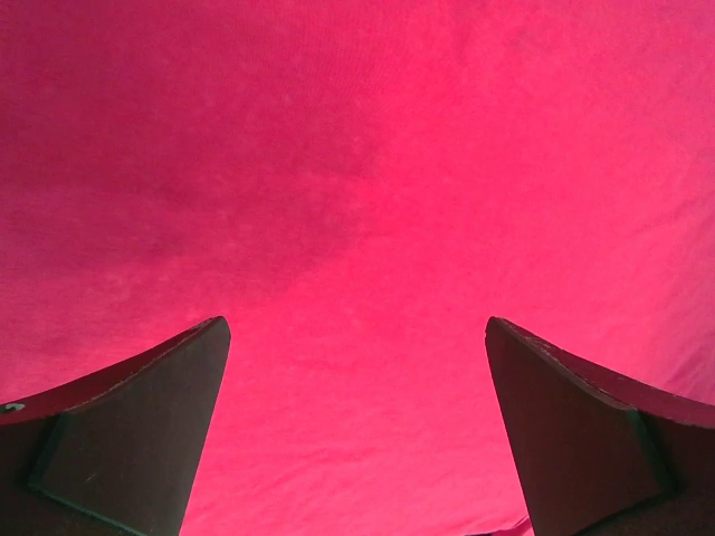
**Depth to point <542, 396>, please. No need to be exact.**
The camera is 0.10 meters from point <542, 396>.

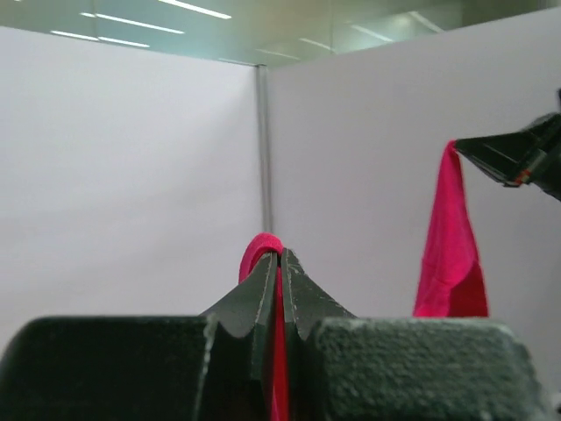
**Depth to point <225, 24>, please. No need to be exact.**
The camera is 1.22 meters from point <225, 24>.

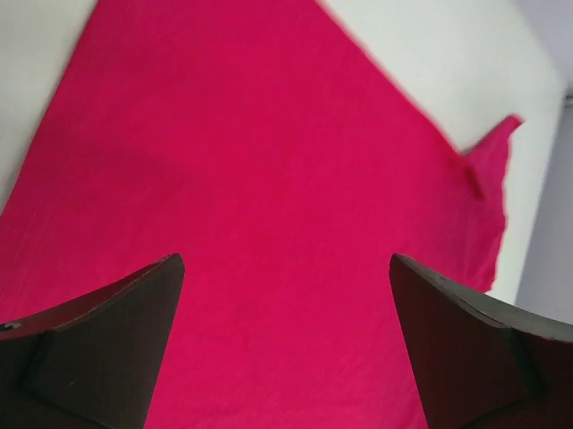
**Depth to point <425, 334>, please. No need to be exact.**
The camera is 0.11 meters from point <425, 334>.

